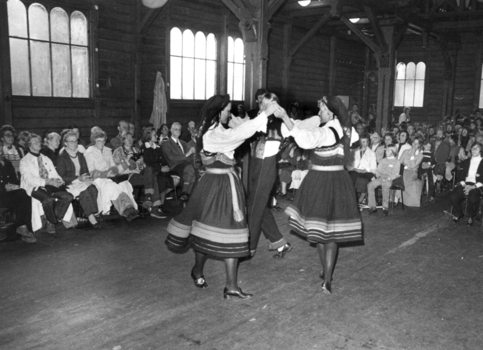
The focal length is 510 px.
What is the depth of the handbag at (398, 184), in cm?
782.0
